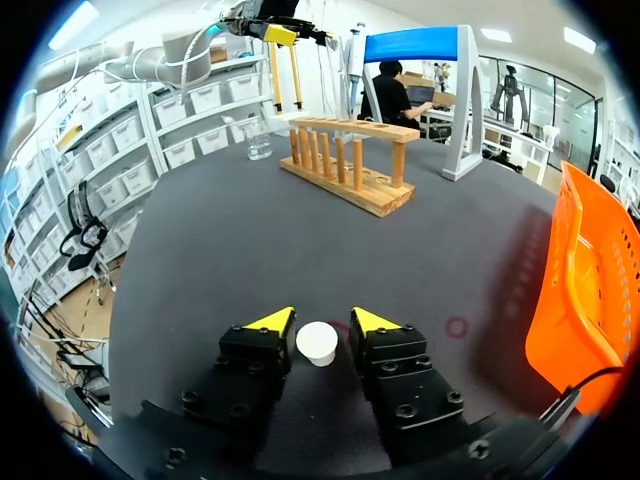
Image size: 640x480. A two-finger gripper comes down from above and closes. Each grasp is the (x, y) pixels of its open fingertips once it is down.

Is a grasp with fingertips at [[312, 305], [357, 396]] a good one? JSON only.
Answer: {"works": true}

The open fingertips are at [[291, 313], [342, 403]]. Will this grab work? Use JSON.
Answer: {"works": true}

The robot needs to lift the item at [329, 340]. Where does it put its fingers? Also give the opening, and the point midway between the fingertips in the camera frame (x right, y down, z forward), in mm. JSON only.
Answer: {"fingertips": [[286, 362], [355, 339]], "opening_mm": 43, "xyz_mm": [-2, 69, 109]}

